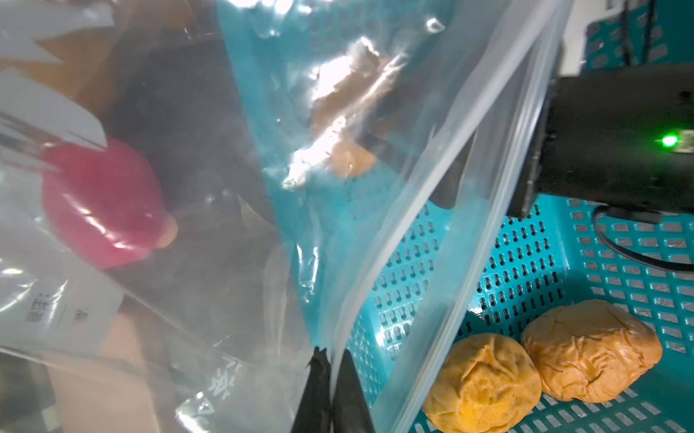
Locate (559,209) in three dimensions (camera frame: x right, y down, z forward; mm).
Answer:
(190, -6, 260)

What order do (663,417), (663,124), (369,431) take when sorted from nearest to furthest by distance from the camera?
(369,431)
(663,124)
(663,417)

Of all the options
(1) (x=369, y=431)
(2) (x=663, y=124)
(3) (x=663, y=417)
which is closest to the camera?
(1) (x=369, y=431)

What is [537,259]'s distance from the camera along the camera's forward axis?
26.2 cm

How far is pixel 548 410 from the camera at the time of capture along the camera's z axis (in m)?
0.223

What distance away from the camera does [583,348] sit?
8.37 inches

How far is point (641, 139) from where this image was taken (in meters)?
0.110

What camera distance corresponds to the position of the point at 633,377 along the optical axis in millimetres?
205

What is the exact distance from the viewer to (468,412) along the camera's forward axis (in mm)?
202

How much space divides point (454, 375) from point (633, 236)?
6.47 inches

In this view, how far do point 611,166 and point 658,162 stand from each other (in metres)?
0.013

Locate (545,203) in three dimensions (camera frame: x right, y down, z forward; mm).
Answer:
(179, -11, 262)

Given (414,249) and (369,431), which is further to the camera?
(414,249)

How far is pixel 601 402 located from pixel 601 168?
0.620 feet

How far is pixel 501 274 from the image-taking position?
258mm

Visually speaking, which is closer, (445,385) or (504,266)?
(445,385)

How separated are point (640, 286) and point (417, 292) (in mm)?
164

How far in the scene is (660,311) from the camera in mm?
218

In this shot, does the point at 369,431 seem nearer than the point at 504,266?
Yes

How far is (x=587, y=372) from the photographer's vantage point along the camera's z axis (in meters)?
0.209

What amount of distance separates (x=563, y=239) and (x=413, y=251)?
139 mm

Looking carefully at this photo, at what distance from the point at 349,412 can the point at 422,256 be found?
20.0 centimetres

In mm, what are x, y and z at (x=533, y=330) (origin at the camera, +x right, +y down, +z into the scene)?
(153, 88, 240)
